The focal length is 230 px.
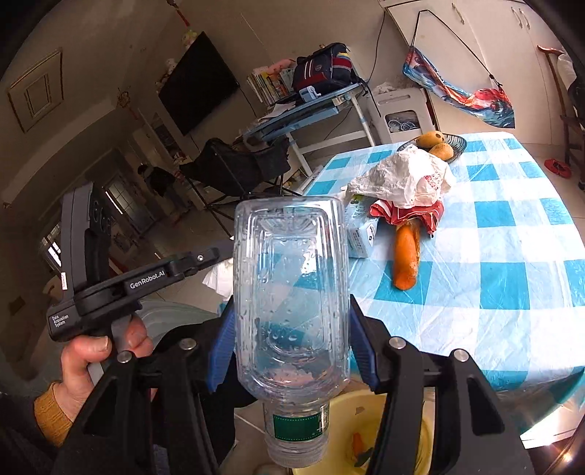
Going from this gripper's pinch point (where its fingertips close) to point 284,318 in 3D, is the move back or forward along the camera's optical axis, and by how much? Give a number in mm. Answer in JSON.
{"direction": "back", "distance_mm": 20}

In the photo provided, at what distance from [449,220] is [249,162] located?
1.050m

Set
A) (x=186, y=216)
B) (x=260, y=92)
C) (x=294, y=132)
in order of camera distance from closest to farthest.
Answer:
1. (x=260, y=92)
2. (x=294, y=132)
3. (x=186, y=216)

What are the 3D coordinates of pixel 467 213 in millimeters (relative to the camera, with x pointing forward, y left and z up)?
(224, -226, 41)

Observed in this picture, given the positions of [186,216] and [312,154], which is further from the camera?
[186,216]

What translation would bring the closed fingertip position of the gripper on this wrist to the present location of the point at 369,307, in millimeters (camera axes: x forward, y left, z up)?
(81, -75, -26)

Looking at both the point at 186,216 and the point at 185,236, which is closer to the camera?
the point at 185,236

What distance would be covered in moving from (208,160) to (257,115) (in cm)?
102.5

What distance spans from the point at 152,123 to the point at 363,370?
12.231ft

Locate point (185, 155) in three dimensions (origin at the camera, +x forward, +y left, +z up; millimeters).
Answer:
(2777, 1527, 1279)

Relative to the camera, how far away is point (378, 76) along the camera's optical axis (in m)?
1.062

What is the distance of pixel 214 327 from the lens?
9.0cm

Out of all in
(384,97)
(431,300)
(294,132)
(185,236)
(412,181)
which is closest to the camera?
(431,300)

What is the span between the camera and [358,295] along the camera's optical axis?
0.229 metres

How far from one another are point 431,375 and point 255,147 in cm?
180.2

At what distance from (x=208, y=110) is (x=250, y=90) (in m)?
0.597

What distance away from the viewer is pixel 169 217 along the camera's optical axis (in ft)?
13.191

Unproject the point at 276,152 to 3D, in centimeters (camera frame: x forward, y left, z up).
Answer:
(118.0, 8.7, 52.0)

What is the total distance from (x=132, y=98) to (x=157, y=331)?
3603 millimetres

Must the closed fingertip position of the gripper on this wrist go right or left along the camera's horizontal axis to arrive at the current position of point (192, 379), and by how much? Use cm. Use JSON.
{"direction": "left", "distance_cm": 3.6}

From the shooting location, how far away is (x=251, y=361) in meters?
0.101

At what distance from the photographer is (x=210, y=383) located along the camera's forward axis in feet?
0.211

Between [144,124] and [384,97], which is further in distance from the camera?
[144,124]

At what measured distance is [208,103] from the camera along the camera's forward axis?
182.2cm

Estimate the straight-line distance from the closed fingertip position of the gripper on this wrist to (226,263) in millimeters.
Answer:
93

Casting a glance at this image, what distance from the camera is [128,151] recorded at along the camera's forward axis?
133.39 inches

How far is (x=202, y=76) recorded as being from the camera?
156.5cm
